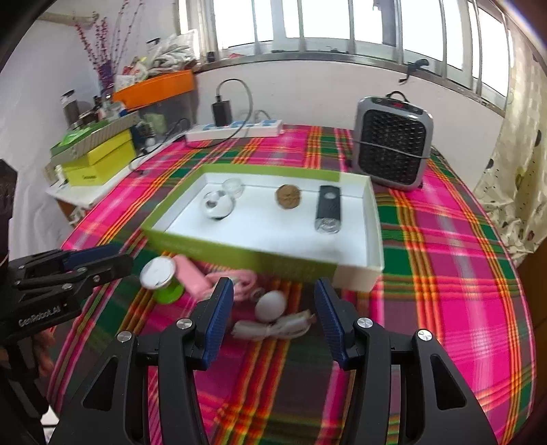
**distance camera the surface at [441, 302]
Reply in plain English.**
I'd estimate 146 millimeters.

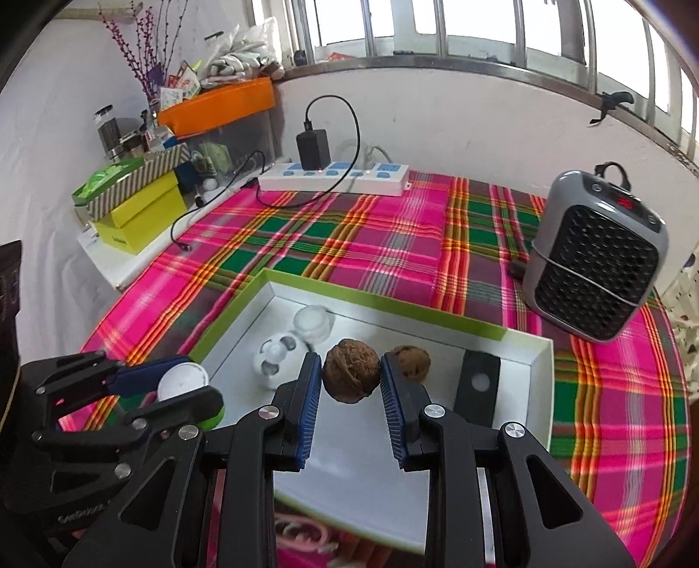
**distance camera the surface at [148, 349]
Reply in plain English.**
I'd estimate 221 millimeters.

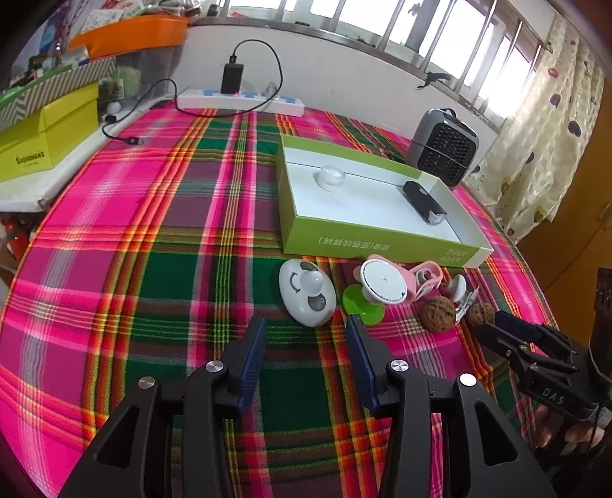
**distance camera the surface at [399, 86]
Reply in plain English.**
I'd estimate 479 millimeters.

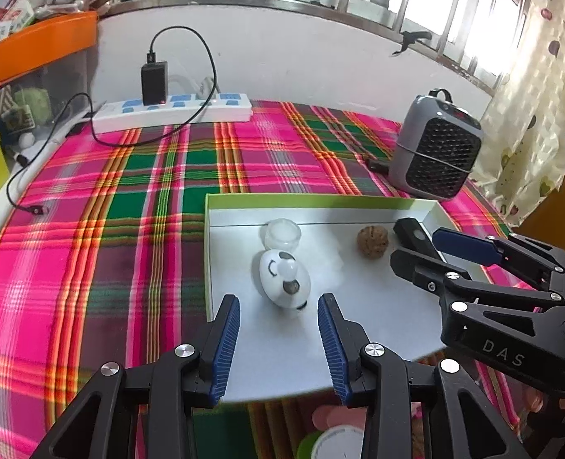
**distance camera the surface at [153, 293]
Reply in plain English.**
I'd estimate 160 millimeters.

